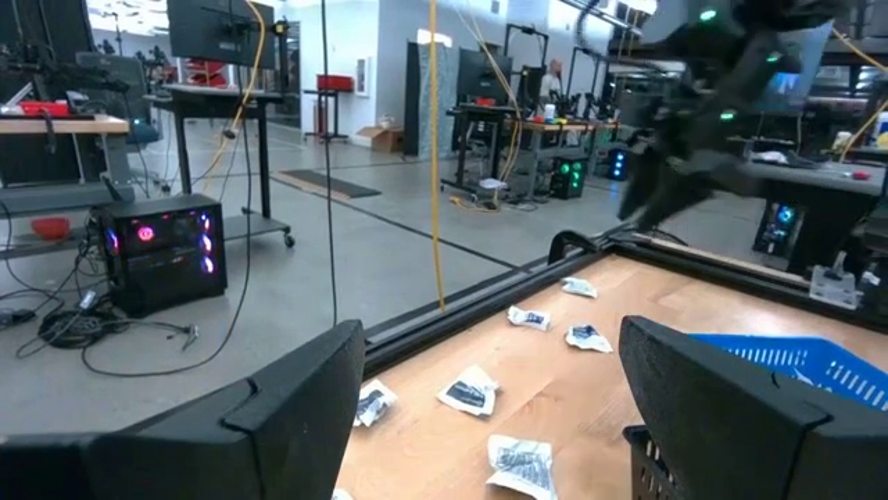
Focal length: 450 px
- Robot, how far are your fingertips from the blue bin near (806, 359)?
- about 17.4 inches
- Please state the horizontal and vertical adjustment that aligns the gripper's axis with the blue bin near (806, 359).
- 12.5 inches to the right, then 6.8 inches down
